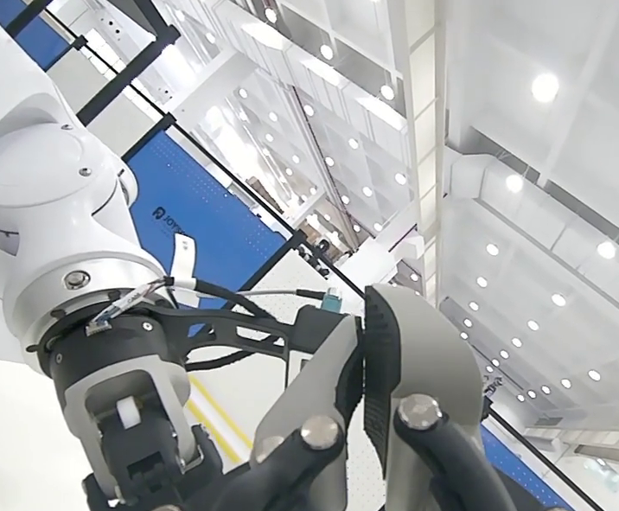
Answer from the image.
1. Looking at this photo, would you say pixel (486, 204) is nearer to the camera than pixel (593, 176)?
nope
2. From where this photo was taken, how far away is pixel (220, 143)? Use a full sentence.
From where the picture was taken, pixel (220, 143) is about 608 cm away.
3. How far from the camera would you say pixel (278, 143) is? Use a full sentence.
The scene depth at pixel (278, 143) is 636 cm.
4. Distance of pixel (51, 476) from camera < 80 cm?
yep
5. What depth would a depth sensor at the camera report for pixel (603, 425)? Use a full sentence.
Measured from the camera, pixel (603, 425) is 529 cm away.
